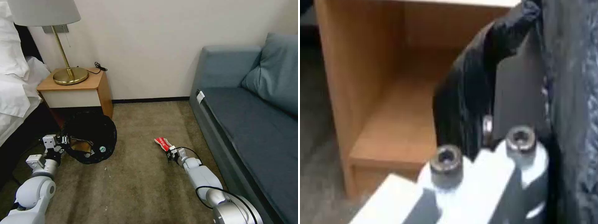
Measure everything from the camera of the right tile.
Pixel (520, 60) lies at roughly 122 mm from the camera.
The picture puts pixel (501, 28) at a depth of 140 mm.
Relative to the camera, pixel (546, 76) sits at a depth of 112 mm.
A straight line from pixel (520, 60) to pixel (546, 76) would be 13 mm long.
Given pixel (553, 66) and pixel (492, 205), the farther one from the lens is pixel (553, 66).
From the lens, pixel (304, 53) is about 1012 mm away.
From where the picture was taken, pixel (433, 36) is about 868 mm away.
